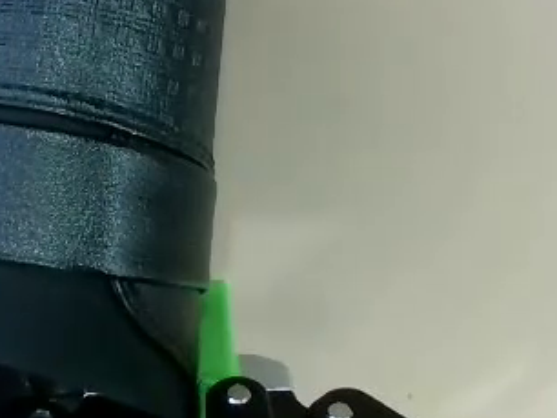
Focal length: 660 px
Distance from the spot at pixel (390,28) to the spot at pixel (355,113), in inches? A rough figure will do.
About 1in
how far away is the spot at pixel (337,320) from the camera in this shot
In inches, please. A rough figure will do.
About 10in
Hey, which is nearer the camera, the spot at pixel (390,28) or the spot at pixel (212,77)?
The spot at pixel (212,77)
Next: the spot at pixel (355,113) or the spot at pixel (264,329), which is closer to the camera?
The spot at pixel (355,113)
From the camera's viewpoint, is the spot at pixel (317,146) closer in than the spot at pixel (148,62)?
No
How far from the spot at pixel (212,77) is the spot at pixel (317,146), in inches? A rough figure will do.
About 4in
